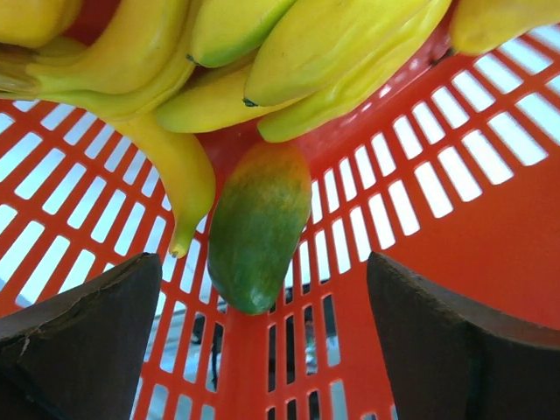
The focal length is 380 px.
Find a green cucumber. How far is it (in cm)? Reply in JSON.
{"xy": [258, 223], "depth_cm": 22.9}
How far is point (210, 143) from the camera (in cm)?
26.9
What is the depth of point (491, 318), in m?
0.08
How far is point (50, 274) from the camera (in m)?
0.19
